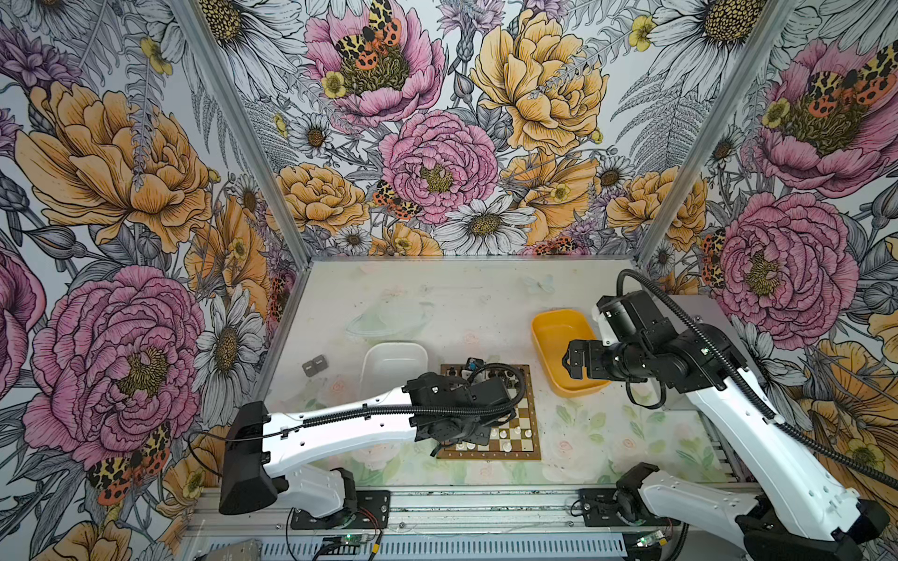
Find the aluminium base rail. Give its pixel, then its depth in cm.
(415, 510), 76.6 cm
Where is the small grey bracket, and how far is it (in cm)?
(319, 363), 96.0 cm
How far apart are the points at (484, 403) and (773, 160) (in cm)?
82.4
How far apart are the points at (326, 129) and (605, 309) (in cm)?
84.1
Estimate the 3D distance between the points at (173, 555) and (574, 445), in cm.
86.1
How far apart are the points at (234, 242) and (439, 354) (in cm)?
60.6
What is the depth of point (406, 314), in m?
1.100
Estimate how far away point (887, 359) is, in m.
0.568
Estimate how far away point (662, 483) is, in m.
0.620
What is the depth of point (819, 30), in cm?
67.2
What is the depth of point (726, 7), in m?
0.752
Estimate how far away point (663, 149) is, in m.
0.992
